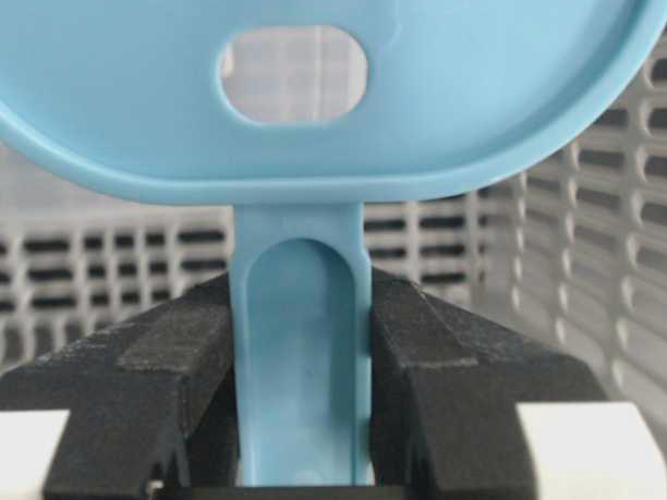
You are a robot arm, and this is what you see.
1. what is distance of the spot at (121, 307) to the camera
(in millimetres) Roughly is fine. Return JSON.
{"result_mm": 326}
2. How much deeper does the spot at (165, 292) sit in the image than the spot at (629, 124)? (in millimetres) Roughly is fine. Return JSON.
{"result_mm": 93}
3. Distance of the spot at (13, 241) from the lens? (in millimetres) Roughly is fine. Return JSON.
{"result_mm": 317}
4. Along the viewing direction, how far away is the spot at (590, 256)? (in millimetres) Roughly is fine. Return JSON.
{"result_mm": 263}
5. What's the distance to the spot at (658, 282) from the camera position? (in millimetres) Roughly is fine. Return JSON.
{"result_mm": 228}
